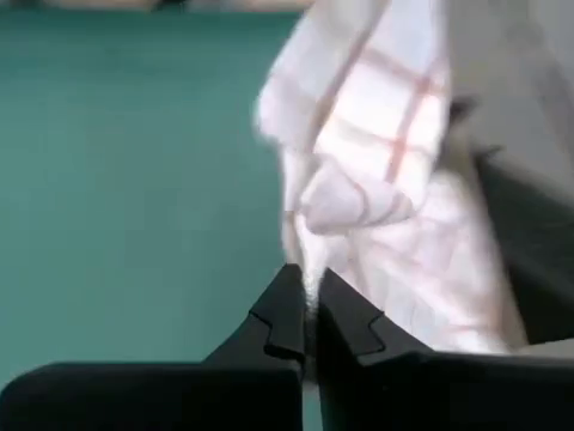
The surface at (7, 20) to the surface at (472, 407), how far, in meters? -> 0.76 meters
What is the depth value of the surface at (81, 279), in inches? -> 17 inches
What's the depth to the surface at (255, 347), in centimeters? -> 6 centimeters
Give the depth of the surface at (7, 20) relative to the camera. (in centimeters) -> 56 centimeters
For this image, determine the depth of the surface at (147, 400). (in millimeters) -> 35 millimeters
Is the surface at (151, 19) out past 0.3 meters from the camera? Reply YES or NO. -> YES
